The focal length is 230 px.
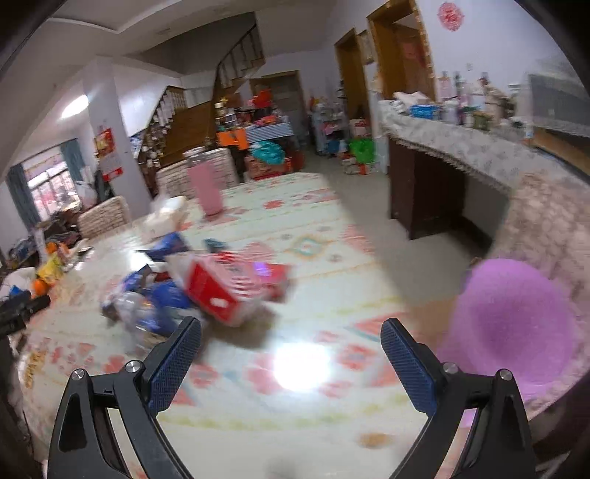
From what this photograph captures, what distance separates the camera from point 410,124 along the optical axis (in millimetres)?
1046

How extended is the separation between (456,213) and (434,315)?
168.5cm

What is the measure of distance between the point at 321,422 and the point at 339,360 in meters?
0.067

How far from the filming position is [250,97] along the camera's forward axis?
355.0cm

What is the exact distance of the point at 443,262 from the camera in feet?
4.163

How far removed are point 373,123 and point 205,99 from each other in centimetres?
363.9

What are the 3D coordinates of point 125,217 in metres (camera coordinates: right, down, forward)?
(-0.756, -0.171, 0.825)

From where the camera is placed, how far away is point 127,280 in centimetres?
33.5

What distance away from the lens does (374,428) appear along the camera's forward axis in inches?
5.53

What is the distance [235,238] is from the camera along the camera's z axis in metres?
0.443

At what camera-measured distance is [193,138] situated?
3.297 meters

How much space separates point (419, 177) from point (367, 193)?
3.463ft

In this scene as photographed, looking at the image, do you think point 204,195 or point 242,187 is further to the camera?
point 242,187

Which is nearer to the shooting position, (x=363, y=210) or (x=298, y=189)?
(x=298, y=189)

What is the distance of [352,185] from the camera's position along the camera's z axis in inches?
99.33

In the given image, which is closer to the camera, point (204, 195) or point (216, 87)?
point (204, 195)

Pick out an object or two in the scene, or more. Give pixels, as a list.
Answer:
- purple basket (512, 328)
- covered sideboard (479, 147)

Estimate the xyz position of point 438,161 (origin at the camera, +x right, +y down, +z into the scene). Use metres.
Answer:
(0.965, -0.609, 1.167)
